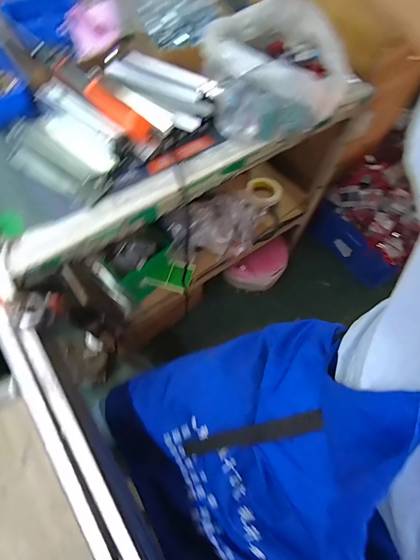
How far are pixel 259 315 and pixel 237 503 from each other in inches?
30.71

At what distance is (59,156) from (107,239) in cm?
15.6

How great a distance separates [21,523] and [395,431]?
0.387 meters

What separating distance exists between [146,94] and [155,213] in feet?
0.768

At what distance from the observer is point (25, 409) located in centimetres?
37.8

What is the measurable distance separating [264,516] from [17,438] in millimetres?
349

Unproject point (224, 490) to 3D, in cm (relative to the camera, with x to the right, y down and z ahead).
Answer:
(2.2, 32.1, 45.7)

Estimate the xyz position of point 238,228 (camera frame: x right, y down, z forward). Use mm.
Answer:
(84, -154, 890)

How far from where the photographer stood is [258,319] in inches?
46.65

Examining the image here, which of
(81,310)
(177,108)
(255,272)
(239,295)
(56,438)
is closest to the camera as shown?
(56,438)

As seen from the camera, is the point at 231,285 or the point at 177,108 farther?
the point at 231,285

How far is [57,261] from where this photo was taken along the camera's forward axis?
0.450 meters

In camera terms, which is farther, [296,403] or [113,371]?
[113,371]

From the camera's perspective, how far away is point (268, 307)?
1187mm

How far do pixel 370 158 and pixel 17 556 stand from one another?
142.6 centimetres

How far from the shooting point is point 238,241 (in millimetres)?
909

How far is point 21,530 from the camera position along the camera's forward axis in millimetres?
322

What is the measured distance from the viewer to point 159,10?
0.591 meters

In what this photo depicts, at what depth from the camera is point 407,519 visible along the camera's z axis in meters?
0.226

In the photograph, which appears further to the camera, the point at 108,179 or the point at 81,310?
the point at 81,310

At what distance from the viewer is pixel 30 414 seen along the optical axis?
0.374 meters

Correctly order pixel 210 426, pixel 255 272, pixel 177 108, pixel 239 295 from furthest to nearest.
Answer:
1. pixel 239 295
2. pixel 255 272
3. pixel 177 108
4. pixel 210 426

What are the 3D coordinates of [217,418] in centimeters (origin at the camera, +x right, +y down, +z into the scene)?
(1.2, 22.3, 48.2)
